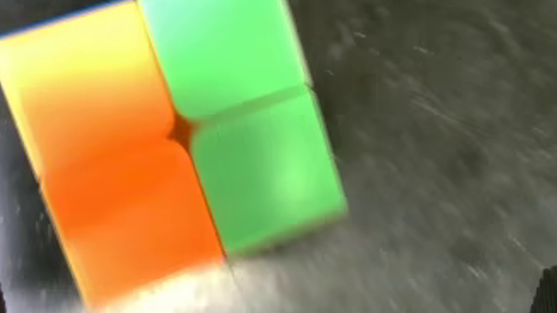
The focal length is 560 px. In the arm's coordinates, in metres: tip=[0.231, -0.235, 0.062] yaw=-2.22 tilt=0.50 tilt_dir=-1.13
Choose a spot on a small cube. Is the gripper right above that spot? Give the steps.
Small cube: at (166, 120)
Spot straight below the gripper: (242, 232)
Error right in the image ≈ -0.017 m
Error up in the image ≈ 0.024 m
Image right, in the arm's axes = (cos(yaw), sin(yaw)) = (cos(-2.22), sin(-2.22)) = (-0.605, -0.797)
Image up, in the arm's axes = (-sin(yaw), cos(yaw)) = (0.797, -0.605)
Move = error right × image right + error up × image up = -0.017 × (-0.605, -0.797) + 0.024 × (0.797, -0.605) = (0.029, -0.001) m
Goal = tip + move = (0.231, -0.235) + (0.029, -0.001) = (0.260, -0.236) m
Distance to move = √(0.029² + (-0.001)²) = 0.029 m
Lined up (within 0.02 m)? 0.029 ≥ 0.02, so no
